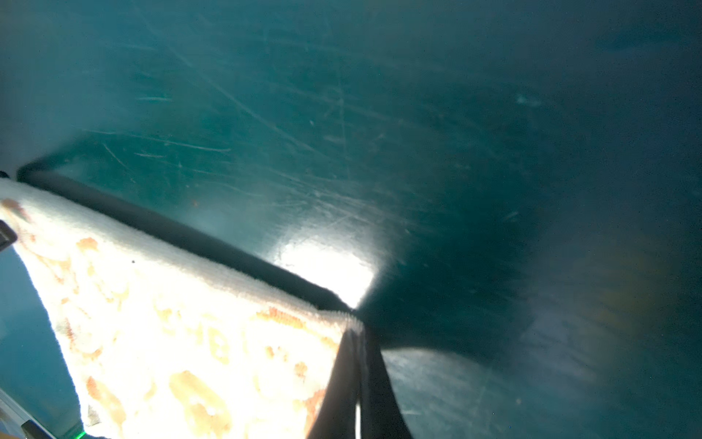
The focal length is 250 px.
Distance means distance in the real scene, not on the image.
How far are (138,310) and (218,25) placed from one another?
0.14 metres

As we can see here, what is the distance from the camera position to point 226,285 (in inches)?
4.02

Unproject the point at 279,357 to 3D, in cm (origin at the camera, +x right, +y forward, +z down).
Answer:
(-3.0, 10.2, 6.0)

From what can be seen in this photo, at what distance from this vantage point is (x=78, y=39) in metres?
0.10

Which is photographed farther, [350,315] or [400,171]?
[350,315]

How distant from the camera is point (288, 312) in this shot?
0.307 ft

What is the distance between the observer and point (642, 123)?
51mm

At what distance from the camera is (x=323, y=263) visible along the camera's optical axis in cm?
9.1

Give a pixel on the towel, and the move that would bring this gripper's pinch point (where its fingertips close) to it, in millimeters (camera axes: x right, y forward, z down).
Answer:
[171, 323], offset (-90, 29, 5)

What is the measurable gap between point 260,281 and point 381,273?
54 mm

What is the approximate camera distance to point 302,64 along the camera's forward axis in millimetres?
72

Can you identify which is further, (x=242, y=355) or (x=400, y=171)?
(x=242, y=355)

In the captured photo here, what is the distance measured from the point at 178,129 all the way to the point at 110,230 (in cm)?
7.2

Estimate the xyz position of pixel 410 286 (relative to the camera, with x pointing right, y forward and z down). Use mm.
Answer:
(19, 81, 25)

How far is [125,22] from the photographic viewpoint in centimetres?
9.1

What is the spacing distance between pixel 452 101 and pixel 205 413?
0.637 feet

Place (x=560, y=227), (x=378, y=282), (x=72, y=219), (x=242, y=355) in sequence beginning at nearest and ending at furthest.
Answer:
(x=560, y=227)
(x=378, y=282)
(x=242, y=355)
(x=72, y=219)

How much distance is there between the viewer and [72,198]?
144 millimetres
